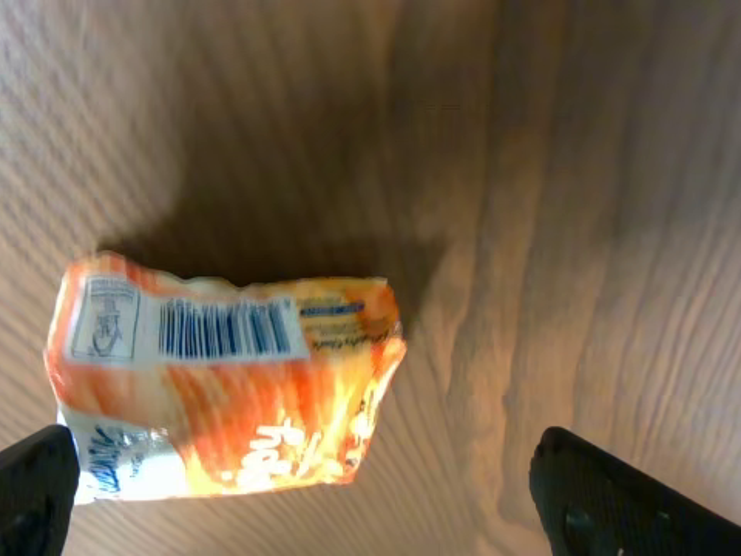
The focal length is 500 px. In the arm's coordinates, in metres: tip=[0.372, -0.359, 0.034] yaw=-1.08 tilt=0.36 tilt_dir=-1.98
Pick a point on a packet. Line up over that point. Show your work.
Packet: at (219, 379)
Where the gripper would land: (292, 444)
Error right in the picture ≈ -0.012 m
Error up in the picture ≈ 0.012 m
Picture right, in the arm's axes = (cos(yaw), sin(yaw)) = (cos(-1.08), sin(-1.08)) = (0.471, -0.882)
Picture up, in the arm's axes = (-sin(yaw), cos(yaw)) = (0.882, 0.471)
Move = error right × picture right + error up × picture up = -0.012 × (0.471, -0.882) + 0.012 × (0.882, 0.471) = (0.005, 0.016) m
Target = tip + move = (0.372, -0.359) + (0.005, 0.016) = (0.377, -0.343) m
Distance to move = √(0.005² + 0.016²) = 0.017 m
Lined up already (within 0.02 m)? 0.017 < 0.02, so yes
